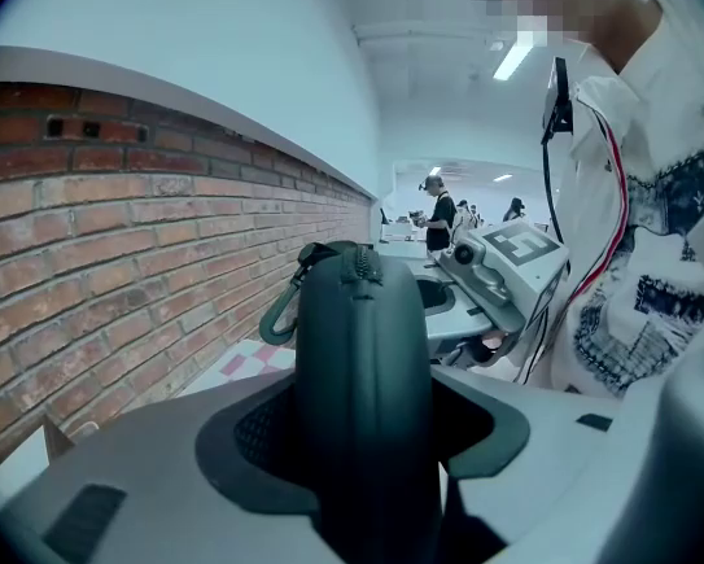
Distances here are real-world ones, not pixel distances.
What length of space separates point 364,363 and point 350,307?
0.023 m

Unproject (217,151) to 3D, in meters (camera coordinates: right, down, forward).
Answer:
(-0.399, -0.377, 0.443)

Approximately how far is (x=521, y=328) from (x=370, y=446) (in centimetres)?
13.2

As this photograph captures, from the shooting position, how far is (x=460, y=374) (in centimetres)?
8.9

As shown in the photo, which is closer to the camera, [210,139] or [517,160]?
[210,139]

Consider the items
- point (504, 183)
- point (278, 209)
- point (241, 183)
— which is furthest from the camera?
point (504, 183)

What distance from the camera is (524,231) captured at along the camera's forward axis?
0.469ft

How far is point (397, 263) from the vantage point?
9.5 centimetres

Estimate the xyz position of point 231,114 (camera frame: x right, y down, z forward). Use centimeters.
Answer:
(-30.3, -40.7, 34.8)

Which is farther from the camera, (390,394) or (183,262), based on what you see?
(183,262)

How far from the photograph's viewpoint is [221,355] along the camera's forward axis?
1.786 ft

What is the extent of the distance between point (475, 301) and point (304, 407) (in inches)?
5.44

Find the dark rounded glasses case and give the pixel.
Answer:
[363,379]

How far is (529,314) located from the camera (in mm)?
114

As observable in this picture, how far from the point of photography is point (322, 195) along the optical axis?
1.200 metres

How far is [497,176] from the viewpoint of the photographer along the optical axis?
8.937ft

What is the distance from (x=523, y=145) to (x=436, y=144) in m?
1.316

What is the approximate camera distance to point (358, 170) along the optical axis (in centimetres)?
145.6
